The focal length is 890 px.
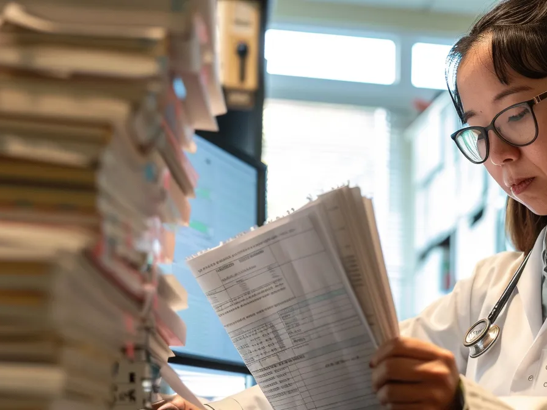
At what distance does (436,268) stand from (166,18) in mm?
4324

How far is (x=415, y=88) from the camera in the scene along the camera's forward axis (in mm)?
5341

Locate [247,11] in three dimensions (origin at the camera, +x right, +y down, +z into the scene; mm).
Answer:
(-74, -549, 2522)

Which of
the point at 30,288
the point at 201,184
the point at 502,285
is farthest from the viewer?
the point at 201,184

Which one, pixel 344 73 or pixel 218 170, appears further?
pixel 344 73

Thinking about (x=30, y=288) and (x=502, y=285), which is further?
(x=502, y=285)

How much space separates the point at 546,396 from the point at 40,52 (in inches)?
28.8

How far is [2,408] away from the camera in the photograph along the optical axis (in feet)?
1.74

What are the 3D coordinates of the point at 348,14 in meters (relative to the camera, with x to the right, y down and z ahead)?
(0.43, -1.11, 5.16)

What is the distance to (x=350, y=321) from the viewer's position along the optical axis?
2.60 ft

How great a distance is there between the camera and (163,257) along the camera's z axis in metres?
0.76

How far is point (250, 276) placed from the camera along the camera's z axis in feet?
2.82

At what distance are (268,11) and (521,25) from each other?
56.0 inches

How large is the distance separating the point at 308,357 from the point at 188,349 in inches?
33.5

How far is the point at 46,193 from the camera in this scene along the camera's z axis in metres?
0.57

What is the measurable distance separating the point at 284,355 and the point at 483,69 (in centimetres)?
58

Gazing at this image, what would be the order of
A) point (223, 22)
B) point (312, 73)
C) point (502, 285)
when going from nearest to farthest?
point (502, 285), point (223, 22), point (312, 73)

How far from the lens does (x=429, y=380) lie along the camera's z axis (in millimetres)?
795

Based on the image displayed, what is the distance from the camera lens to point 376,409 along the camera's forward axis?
0.85 m

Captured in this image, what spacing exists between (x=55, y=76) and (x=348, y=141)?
478 cm

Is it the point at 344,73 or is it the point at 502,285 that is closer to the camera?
the point at 502,285

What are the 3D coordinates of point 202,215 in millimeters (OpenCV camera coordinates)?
(-146, 22, 1819)

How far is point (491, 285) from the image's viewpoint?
4.81 ft
